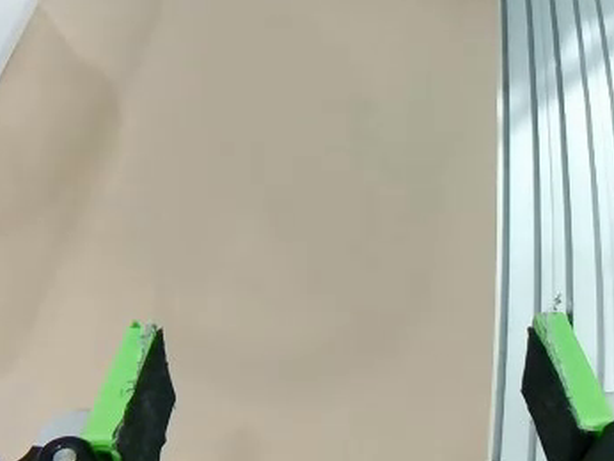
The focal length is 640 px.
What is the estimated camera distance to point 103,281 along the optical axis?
1.263ft

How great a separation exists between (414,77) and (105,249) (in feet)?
0.806

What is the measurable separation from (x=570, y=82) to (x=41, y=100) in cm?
51.8

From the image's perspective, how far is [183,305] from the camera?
1.246 feet

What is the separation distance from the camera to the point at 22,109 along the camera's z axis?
0.438m

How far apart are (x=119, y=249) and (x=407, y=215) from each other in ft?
0.601

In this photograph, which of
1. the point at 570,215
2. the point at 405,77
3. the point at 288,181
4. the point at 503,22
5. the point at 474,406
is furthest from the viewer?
the point at 503,22

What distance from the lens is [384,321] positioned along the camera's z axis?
1.234 feet

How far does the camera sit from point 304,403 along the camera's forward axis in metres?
0.356

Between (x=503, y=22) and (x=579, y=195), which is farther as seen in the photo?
(x=503, y=22)

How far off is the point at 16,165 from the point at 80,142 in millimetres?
49

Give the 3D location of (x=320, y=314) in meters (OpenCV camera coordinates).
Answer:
(0.008, 0.050, 0.378)

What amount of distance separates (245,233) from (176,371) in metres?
0.096

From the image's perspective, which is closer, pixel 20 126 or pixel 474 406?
pixel 474 406

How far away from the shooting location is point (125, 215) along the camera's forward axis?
40.4 cm

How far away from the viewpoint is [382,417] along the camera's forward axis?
35.2 centimetres

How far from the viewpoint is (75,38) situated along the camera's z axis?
466 mm

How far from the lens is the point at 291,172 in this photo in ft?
1.370

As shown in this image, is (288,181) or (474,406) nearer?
(474,406)

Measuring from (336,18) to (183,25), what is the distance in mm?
118

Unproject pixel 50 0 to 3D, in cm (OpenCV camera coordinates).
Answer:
(-21.7, -18.6, 48.4)

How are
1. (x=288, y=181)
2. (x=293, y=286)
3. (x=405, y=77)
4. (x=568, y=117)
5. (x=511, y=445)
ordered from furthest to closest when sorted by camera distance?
(x=568, y=117)
(x=511, y=445)
(x=405, y=77)
(x=288, y=181)
(x=293, y=286)

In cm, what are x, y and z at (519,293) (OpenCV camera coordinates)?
(18.3, 5.7, 53.7)
